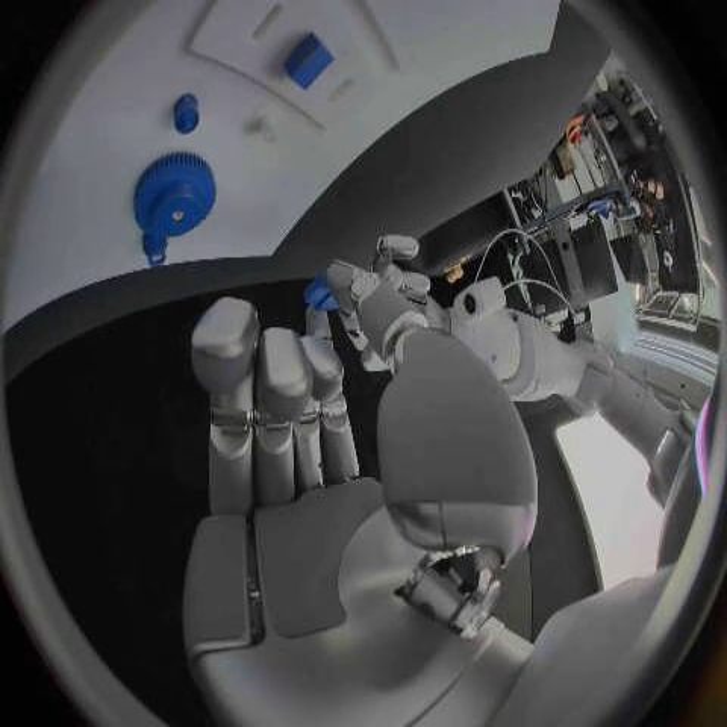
Estimate the distance from the camera to pixel <234, 241>. 7.9 inches.
Guess how far pixel <443, 179> is from the lens. 11.5 inches.
Tell me the distance from the viewpoint to pixel <180, 253>. 6.1 inches.
Figure out whether pixel <261, 180> or pixel <259, 211> is nearer the camera. Pixel <261, 180>.
